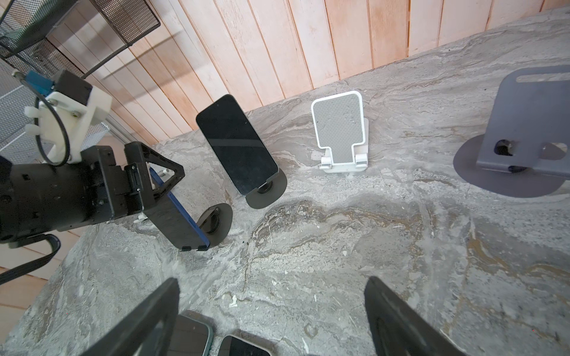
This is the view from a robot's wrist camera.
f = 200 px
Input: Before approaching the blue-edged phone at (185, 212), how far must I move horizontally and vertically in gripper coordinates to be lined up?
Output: Left by 0.114 meters / down by 0.078 meters
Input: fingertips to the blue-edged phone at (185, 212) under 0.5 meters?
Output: Yes
